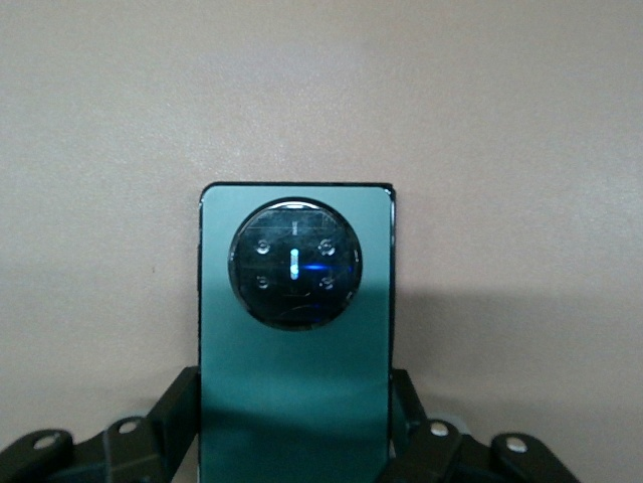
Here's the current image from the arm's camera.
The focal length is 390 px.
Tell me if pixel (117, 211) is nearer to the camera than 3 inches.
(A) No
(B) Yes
(A)
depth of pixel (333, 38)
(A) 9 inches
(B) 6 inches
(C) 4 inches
(B)
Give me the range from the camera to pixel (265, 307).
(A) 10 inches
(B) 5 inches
(B)
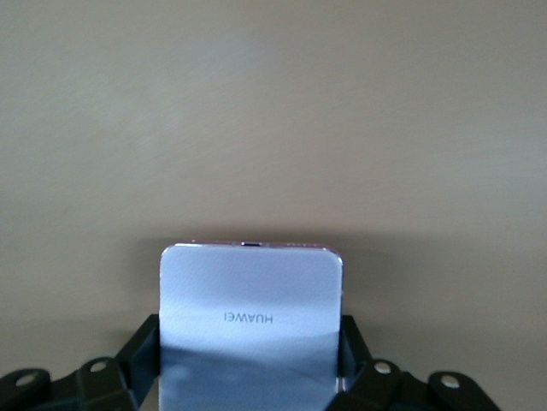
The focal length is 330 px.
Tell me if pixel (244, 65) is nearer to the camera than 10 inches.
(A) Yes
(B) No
(A)
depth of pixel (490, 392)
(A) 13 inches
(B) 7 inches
(B)
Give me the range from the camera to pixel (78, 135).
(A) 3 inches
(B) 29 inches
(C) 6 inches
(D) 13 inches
(C)
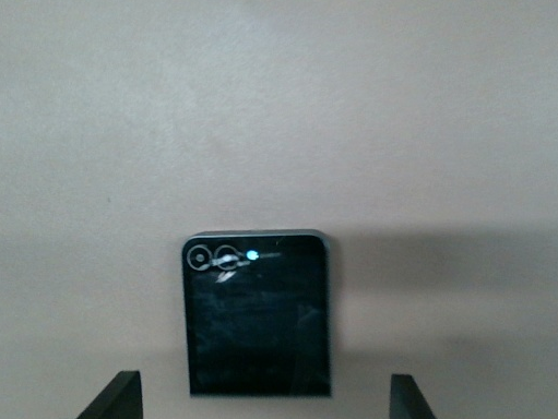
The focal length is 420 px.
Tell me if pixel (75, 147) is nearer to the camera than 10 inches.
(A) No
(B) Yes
(B)
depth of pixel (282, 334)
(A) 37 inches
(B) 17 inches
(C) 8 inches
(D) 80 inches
(C)
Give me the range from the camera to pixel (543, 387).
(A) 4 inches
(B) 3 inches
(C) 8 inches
(C)
